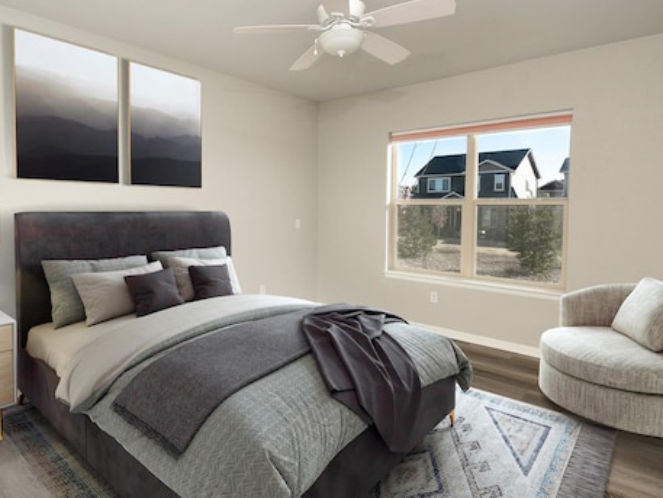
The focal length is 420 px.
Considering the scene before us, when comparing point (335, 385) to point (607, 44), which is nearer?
point (335, 385)

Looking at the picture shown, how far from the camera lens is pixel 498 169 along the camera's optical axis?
429cm

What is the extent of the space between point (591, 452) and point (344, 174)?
3.55 m

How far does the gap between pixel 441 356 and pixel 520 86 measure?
2779 mm

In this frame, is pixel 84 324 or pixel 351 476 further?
pixel 84 324

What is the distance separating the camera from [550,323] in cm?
398

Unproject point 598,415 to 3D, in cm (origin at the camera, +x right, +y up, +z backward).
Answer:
(162, -101, -279)

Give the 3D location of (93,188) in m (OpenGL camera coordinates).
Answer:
(-1.87, 0.48, -3.17)

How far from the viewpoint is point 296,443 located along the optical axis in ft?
5.10

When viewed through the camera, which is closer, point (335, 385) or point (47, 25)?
point (335, 385)

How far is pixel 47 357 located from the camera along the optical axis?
7.81 ft

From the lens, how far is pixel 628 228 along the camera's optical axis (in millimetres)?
3582

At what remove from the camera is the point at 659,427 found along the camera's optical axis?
2.63 metres

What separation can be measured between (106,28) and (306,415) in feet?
10.00

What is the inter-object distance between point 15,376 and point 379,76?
3.84 metres

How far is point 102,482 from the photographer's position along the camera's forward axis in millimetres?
2056

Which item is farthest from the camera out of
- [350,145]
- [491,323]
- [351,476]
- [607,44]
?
[350,145]

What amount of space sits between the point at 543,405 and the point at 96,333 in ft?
9.65

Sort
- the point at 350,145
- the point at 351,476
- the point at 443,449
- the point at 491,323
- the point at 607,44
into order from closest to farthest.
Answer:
the point at 351,476 < the point at 443,449 < the point at 607,44 < the point at 491,323 < the point at 350,145

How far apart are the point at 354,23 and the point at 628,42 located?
8.26 ft

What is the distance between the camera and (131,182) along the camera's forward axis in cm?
338

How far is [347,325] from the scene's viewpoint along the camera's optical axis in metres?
2.36

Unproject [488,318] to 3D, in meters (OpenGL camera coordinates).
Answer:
(1.50, -0.66, -4.29)
